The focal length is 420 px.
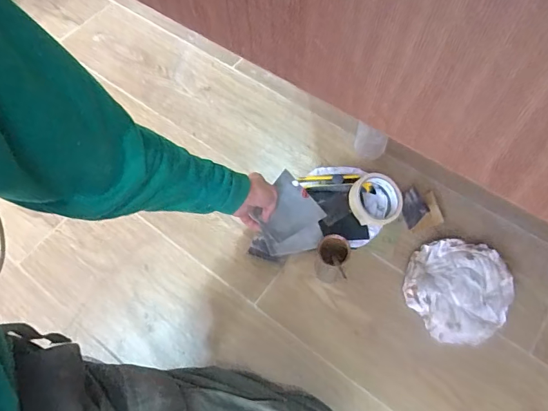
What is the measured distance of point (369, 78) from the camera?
5.62 inches

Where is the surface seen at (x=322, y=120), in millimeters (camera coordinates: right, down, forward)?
(103, -183, 894)

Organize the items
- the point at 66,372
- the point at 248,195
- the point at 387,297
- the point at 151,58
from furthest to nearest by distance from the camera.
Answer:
the point at 151,58
the point at 387,297
the point at 248,195
the point at 66,372

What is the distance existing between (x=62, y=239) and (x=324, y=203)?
498 millimetres

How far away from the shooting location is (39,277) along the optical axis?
0.74 metres

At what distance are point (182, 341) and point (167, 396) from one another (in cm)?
24.3

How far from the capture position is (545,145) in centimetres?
12.0

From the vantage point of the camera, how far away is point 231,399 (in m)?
0.48

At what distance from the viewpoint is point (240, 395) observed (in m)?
0.49

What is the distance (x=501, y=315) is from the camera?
675 mm

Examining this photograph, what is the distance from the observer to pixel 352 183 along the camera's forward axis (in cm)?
77.9

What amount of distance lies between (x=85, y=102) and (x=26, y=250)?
21.18 inches

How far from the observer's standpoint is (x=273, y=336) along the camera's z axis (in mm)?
686

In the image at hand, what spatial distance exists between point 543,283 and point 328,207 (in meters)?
0.40

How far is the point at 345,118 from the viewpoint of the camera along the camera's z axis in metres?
0.87

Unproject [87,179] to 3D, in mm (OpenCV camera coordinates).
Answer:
(-172, -24, 384)

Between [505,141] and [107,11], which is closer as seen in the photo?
[505,141]

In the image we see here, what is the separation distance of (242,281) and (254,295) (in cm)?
3.3

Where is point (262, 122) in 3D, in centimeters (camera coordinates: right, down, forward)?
(-2.4, -17.9, 89.4)

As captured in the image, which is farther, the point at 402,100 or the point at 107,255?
the point at 107,255

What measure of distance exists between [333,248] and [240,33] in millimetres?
533

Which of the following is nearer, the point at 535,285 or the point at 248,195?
the point at 248,195

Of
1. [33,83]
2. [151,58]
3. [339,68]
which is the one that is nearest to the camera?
[339,68]
